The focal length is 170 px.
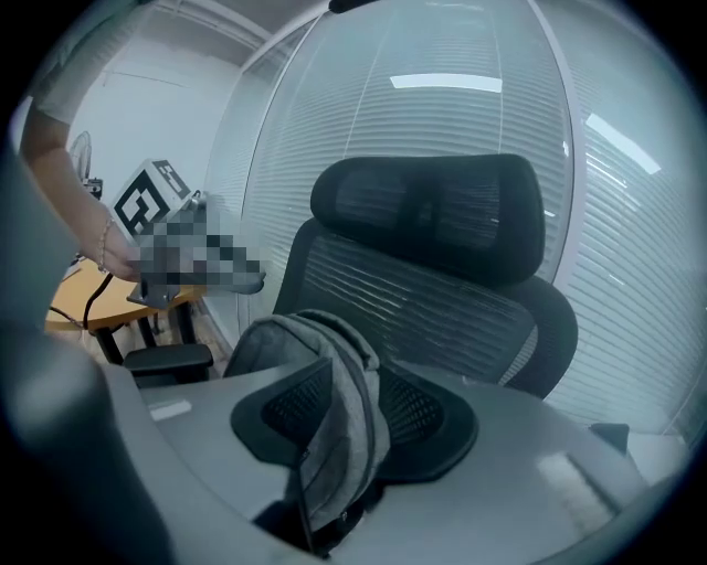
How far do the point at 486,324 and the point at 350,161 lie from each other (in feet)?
1.287

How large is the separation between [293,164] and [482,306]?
67.2cm

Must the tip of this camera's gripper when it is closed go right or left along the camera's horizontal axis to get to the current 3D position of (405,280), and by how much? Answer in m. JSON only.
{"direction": "right", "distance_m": 0.106}

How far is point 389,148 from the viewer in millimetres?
336

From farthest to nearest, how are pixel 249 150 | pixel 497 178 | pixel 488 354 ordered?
1. pixel 249 150
2. pixel 488 354
3. pixel 497 178

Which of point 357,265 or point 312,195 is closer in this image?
point 312,195

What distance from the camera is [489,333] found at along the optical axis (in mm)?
240

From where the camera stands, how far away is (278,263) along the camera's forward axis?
584 mm

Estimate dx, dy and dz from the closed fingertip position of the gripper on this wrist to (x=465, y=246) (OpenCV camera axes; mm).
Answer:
(149, -93, 81)

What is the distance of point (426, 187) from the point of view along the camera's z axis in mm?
216

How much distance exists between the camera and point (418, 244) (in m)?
0.234

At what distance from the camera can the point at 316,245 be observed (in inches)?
15.83

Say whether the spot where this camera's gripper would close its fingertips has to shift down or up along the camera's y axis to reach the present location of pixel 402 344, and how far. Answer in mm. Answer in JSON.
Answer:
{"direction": "down", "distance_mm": 84}

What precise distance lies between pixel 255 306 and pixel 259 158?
2.262 feet

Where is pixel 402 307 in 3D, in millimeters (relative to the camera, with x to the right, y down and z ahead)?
(96, 57, 319)

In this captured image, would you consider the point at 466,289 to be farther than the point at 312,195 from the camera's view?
No

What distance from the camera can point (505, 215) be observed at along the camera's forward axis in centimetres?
14.6

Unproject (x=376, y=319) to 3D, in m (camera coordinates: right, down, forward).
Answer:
(0.047, 0.088, 0.348)

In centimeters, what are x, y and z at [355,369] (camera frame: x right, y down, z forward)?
(0.2, 11.5, 19.6)

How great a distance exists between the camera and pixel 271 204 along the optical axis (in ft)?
1.907

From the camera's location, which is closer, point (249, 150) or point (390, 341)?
point (390, 341)

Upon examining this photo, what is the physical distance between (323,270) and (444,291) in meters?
0.271

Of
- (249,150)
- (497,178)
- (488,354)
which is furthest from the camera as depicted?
(249,150)

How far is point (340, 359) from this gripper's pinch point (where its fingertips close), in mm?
106

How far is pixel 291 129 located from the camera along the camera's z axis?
49.2 centimetres

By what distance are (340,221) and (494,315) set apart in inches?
12.76

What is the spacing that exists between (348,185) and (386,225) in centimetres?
10.8
